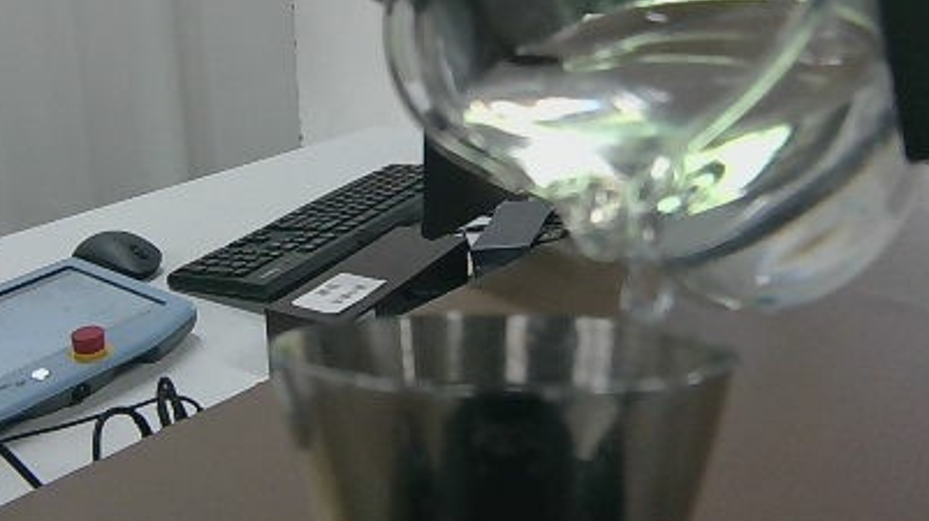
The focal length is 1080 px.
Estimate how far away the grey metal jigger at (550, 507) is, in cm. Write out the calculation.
Actual size: about 4.0 cm
Edges: (320, 507), (696, 507)
Size in pixels = 696 - 320 = 376 px
Depth = focal length * actual size / size in pixels = 1080 * 4.0 / 376 = 11.5 cm
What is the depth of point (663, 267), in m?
0.15
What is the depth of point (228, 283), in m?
1.11
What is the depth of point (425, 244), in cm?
108.1
